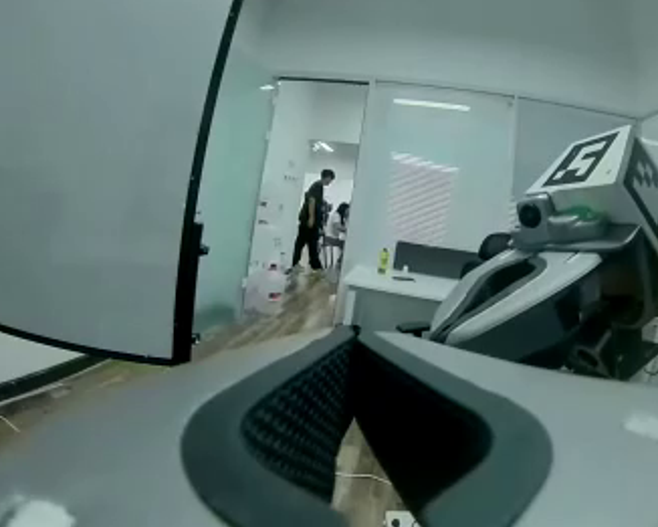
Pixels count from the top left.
distance from camera to point (218, 394) (metres): 0.080
lens-to-marker cube distance (metres): 0.147
range to point (574, 356) (metres): 0.155
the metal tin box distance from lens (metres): Not in the image
